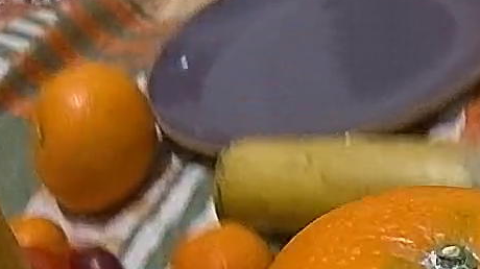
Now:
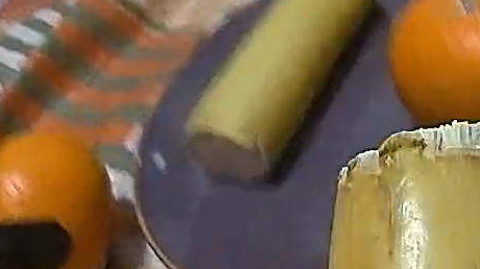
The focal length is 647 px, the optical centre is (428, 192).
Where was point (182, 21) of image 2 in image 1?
[169, 13]
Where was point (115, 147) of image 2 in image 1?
hidden
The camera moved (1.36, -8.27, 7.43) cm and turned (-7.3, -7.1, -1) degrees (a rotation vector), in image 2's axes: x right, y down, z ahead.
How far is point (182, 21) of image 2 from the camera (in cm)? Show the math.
Match in image 1: (169, 13)
Lens distortion: too large to triangulate
Estimated depth ≈ 34.5 cm
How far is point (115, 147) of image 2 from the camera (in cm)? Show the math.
Match in image 1: hidden, so can't triangulate
Estimated depth ≈ 27.0 cm
